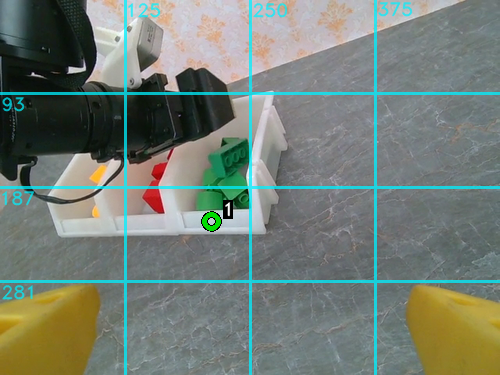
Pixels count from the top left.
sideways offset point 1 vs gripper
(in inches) left by 2
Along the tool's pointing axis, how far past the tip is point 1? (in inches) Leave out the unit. 9
